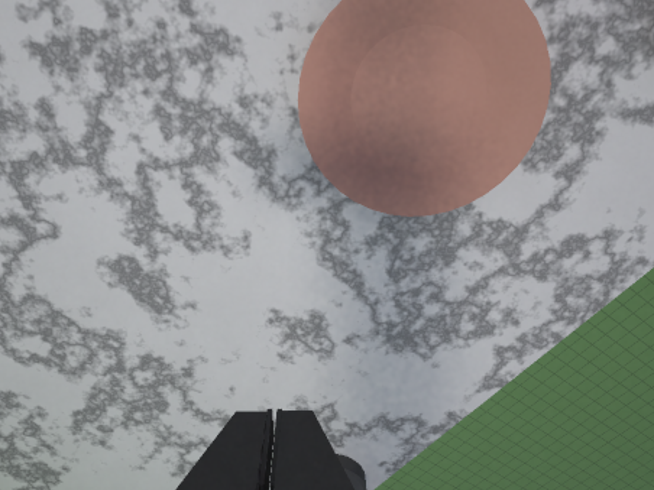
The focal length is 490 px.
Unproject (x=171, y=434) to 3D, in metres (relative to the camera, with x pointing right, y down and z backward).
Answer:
(-0.172, 0.209, -0.546)

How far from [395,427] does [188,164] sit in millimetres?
356

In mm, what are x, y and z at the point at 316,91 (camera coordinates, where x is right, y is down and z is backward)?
(-8, -110, -349)

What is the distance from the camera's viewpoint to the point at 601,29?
0.346 m

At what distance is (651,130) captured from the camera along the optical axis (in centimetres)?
38.2

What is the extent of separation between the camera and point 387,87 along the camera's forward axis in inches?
14.19

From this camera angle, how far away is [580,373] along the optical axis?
1329 millimetres

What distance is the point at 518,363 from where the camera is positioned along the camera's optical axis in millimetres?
497

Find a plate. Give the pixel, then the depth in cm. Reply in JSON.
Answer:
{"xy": [424, 88], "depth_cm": 36.1}

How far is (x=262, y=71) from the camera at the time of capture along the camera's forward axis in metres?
0.358

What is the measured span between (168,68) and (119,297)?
0.713 feet

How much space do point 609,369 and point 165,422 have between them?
122.6 cm

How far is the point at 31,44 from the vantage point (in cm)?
34.8

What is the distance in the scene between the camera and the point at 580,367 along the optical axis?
1.319 meters
